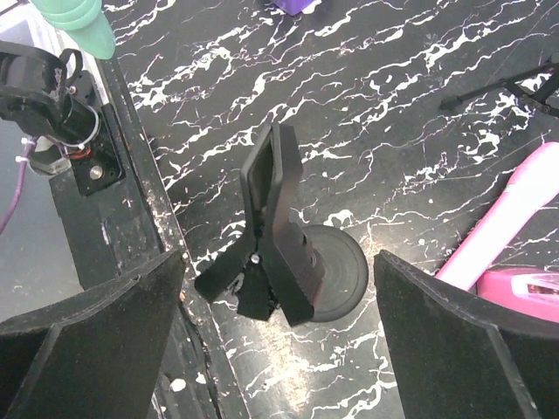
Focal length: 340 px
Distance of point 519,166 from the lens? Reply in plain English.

The z-distance from the camera to point 519,166 is 35.8 centimeters.

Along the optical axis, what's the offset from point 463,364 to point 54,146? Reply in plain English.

The front-to-back separation from point 463,364 back to point 54,146 is 43.0 centimeters.

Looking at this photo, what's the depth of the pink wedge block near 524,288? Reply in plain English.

The depth of the pink wedge block near 524,288 is 28.9 centimeters.

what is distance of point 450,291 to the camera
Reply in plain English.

Relative to the camera, point 450,291 sits at a depth of 9.6 centimeters.

